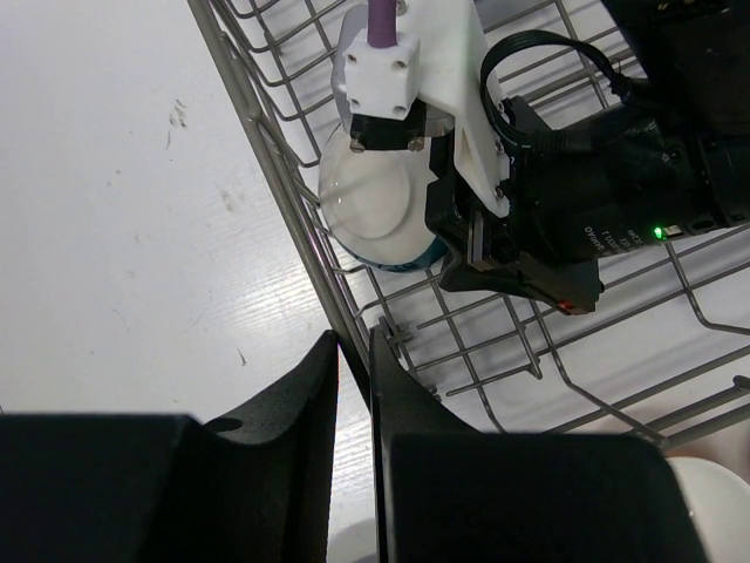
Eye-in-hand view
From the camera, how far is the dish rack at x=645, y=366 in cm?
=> 36.9
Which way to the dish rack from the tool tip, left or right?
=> right
